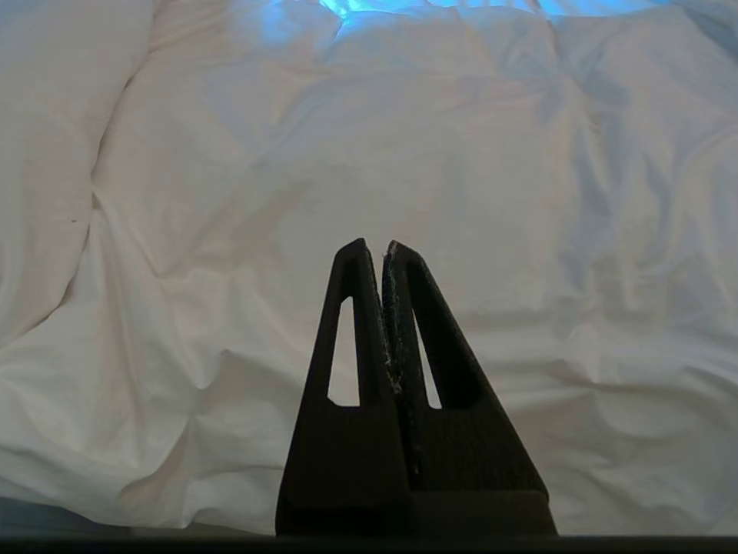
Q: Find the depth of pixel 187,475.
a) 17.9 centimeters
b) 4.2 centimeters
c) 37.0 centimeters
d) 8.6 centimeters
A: c
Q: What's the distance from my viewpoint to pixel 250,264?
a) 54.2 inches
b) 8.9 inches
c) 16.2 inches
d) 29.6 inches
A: c
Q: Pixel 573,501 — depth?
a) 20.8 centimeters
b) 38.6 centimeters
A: b
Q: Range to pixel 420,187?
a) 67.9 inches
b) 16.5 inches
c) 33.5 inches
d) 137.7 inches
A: b
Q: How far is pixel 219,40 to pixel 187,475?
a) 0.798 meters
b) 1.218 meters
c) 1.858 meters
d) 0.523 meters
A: d
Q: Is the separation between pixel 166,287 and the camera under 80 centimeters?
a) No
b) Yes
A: b
